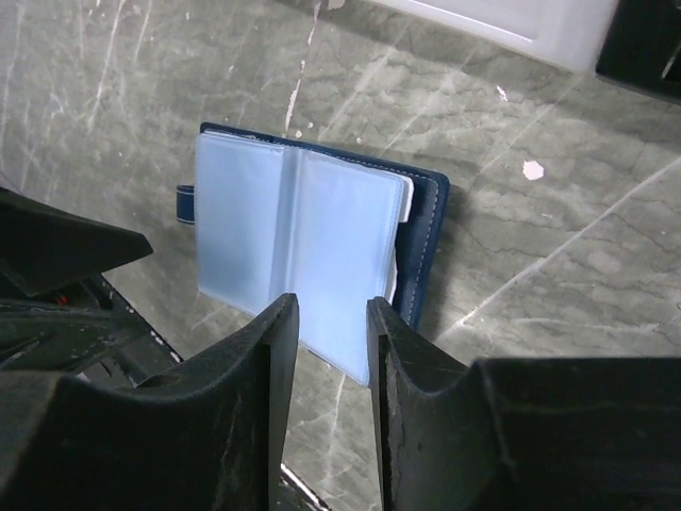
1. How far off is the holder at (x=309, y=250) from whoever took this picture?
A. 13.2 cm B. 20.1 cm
B
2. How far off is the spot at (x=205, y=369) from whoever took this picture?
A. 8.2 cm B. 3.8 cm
A
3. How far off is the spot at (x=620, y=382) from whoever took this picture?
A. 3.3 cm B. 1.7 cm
A
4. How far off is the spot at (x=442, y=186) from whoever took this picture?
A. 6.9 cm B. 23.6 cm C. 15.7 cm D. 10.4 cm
C
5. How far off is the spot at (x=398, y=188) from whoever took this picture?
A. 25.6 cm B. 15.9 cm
B
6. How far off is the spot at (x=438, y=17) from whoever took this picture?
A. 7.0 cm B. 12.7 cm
B
